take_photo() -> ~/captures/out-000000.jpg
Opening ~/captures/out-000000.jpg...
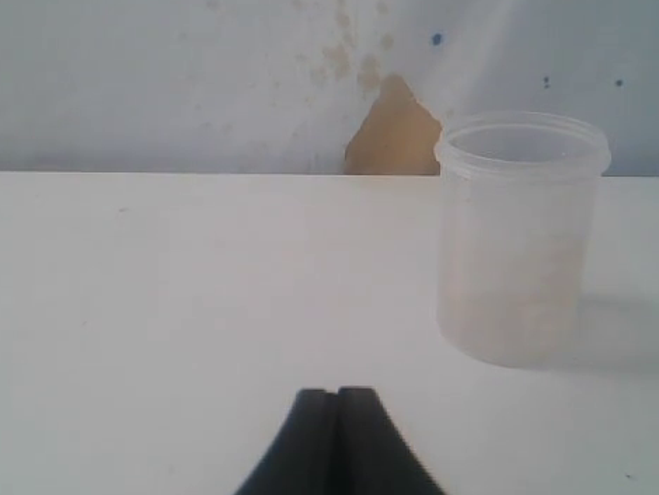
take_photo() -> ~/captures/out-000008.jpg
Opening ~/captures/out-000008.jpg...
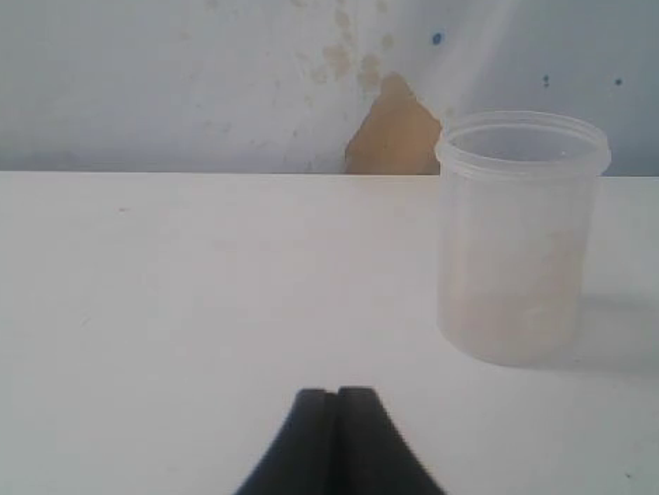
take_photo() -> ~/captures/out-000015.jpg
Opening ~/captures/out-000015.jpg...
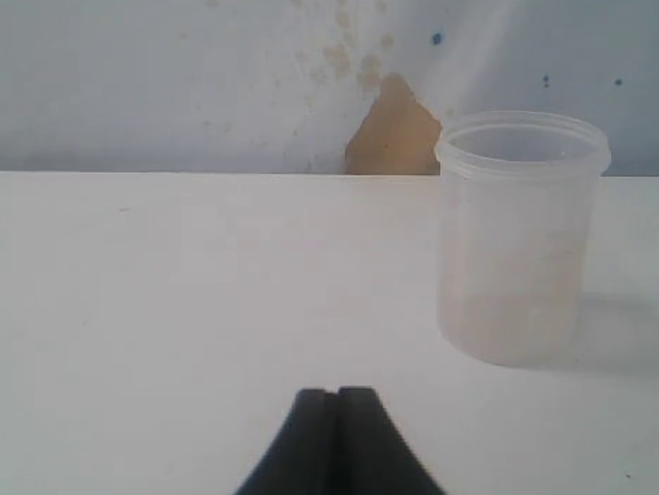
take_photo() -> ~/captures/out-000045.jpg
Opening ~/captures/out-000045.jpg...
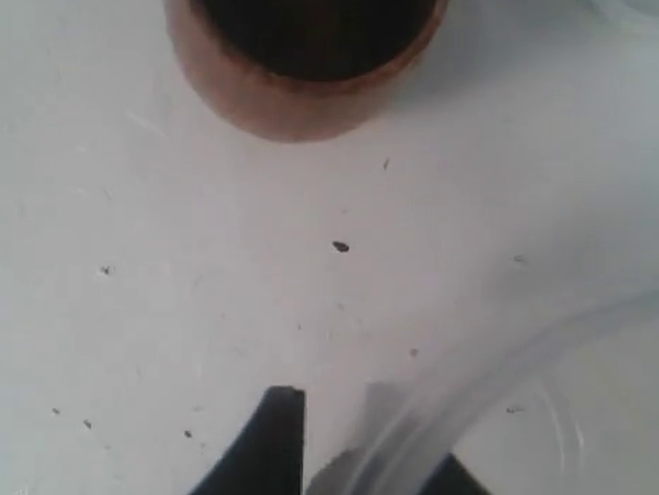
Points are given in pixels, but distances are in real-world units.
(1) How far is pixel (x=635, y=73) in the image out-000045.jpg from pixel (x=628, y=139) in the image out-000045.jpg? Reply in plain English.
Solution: Roughly 25 mm in a straight line.
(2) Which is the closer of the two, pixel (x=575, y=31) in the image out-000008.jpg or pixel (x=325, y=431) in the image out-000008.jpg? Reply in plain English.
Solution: Pixel (x=325, y=431) in the image out-000008.jpg is closer.
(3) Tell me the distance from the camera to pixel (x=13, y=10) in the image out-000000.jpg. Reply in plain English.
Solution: Estimated at 726 mm.
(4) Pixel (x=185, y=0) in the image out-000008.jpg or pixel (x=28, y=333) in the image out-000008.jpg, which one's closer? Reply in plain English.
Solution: Pretty sure it's pixel (x=28, y=333) in the image out-000008.jpg.
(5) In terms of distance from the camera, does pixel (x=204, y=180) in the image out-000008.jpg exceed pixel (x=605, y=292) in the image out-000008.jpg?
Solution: Yes
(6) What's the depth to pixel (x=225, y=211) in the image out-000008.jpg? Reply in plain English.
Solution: Estimated at 666 mm.
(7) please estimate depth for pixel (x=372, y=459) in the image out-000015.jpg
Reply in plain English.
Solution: I'd say 90 mm.
